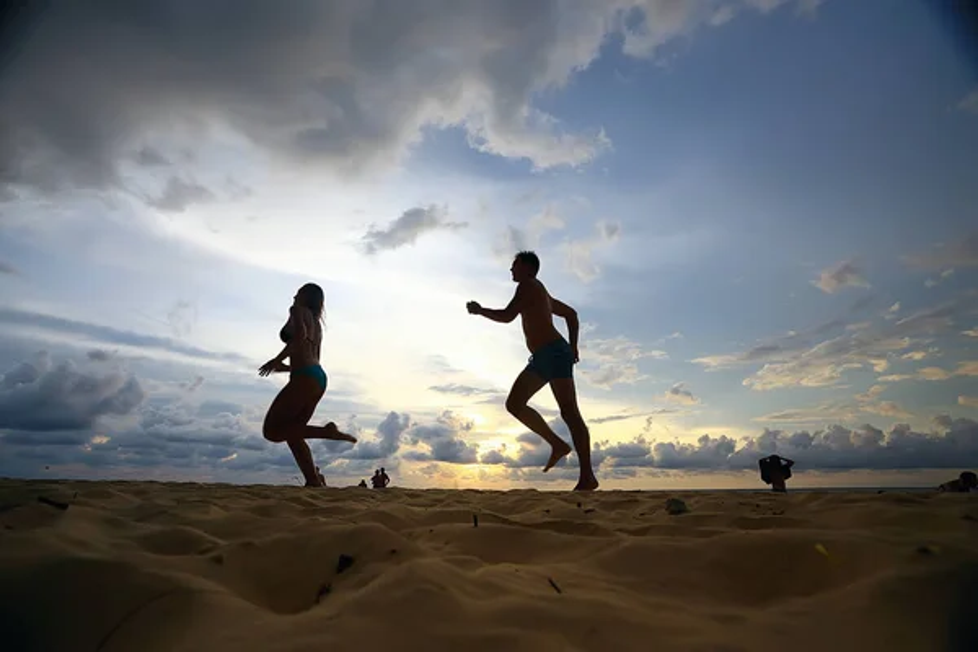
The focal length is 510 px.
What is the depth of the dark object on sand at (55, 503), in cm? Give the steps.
Endpoints: (37, 499), (69, 507)
Actual size ≈ 15.6 cm
Apparent size = √((69 - 37)² + (507 - 499)²) = 33 px
Distance from the camera = focal length · actual size / apparent size = 510 · 15.6 / 33 = 241.1 cm
